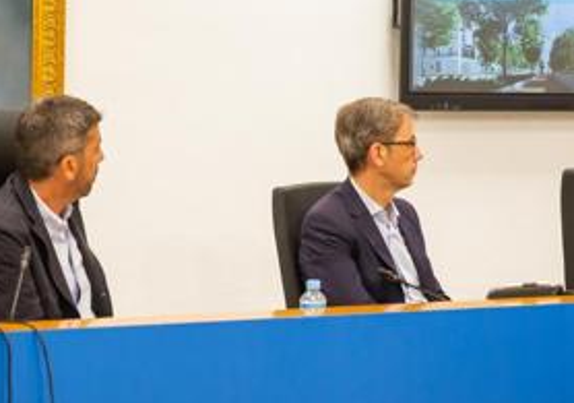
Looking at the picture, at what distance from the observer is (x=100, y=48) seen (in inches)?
213

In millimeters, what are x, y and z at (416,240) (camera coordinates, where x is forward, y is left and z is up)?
(4442, -330, -100)

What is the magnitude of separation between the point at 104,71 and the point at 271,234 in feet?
2.71

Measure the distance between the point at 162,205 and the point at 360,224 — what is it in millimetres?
1444

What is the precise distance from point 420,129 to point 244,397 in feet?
9.78

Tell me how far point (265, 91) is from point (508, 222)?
1093 millimetres

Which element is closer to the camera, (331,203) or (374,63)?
(331,203)

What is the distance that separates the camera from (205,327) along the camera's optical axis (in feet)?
10.1

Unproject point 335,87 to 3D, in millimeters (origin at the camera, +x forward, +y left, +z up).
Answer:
(5823, -164, 385)

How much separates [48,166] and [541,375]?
1.11m

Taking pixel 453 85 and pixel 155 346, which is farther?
pixel 453 85

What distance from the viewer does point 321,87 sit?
579cm

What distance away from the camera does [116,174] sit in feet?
17.9

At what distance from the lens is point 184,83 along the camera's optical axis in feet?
18.2

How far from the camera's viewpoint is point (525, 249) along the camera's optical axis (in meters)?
6.26

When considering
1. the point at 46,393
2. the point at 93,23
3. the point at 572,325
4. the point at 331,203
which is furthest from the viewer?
the point at 93,23

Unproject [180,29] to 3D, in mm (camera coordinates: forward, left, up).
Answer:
(5535, 344, 555)

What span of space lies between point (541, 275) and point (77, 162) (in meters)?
3.02

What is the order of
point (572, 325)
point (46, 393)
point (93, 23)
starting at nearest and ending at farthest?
point (46, 393) → point (572, 325) → point (93, 23)

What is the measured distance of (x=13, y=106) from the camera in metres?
5.19

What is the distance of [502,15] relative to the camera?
237 inches

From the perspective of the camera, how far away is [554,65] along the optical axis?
614 cm

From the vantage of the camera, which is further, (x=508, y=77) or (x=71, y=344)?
(x=508, y=77)
